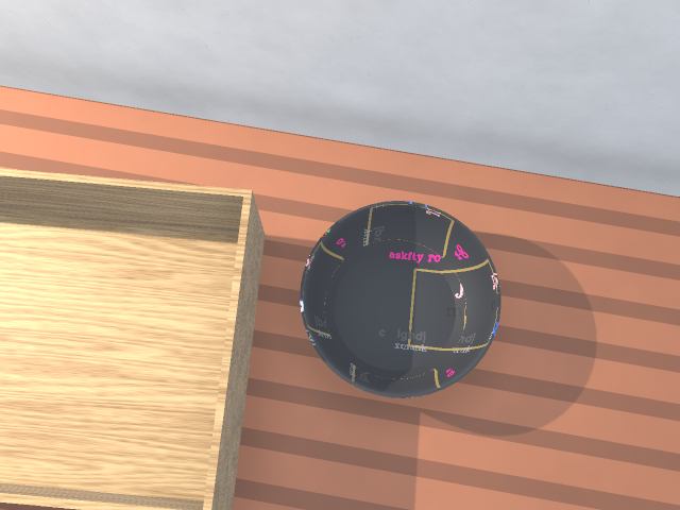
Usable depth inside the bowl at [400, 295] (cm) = 4.6 centimeters
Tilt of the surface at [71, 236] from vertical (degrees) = 90 deg
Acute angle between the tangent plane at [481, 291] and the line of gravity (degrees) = 25 deg
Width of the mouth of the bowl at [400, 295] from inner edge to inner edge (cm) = 13.1 centimeters
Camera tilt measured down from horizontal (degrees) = 74 deg
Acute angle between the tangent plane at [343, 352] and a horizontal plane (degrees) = 46 deg
